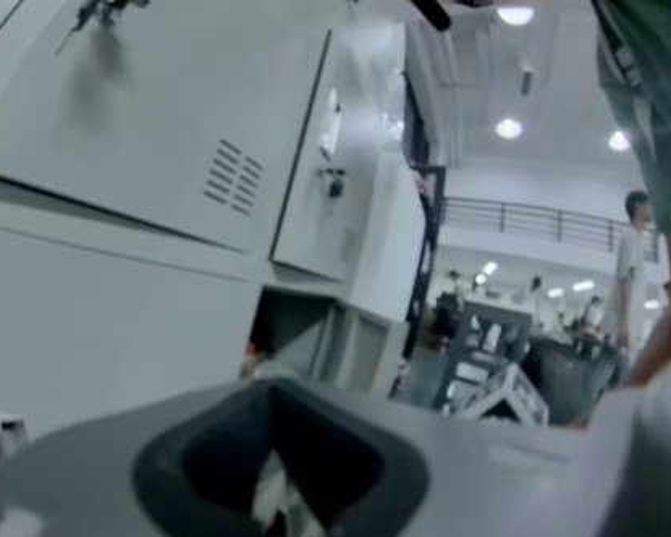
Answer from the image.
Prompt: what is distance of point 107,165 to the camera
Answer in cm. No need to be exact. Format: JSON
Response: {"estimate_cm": 11}

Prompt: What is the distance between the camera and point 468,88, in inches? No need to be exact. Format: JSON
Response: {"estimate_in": 161}

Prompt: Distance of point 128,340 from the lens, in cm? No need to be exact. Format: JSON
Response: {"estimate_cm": 15}

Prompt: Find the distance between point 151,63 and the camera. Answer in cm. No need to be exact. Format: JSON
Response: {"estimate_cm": 12}

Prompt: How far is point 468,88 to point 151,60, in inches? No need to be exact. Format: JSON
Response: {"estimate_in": 234}

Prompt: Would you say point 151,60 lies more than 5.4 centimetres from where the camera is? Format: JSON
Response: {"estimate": true}

